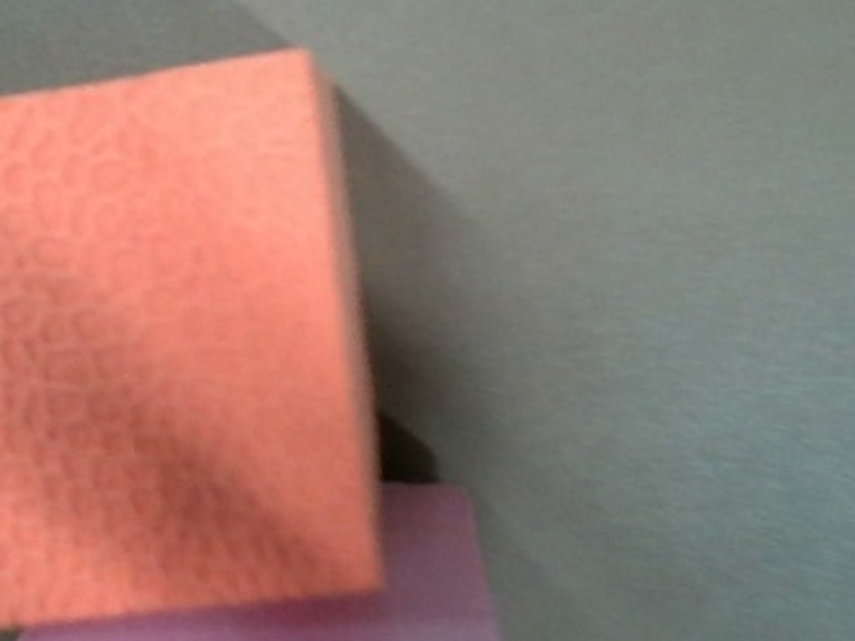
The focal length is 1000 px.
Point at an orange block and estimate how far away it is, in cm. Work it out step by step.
Location: (81, 306)
Opposite edges: (40, 94), (121, 612)
Span in pixels = √((121 − 40)² + (612 − 94)²) = 524 px
True span ≈ 5.7 cm
Distance = focal length × true span / span in pixels = 1000 × 5.7 / 524 = 10.9 cm
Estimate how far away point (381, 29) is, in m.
0.157
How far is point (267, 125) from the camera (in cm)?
10.0
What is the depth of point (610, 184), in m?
0.162
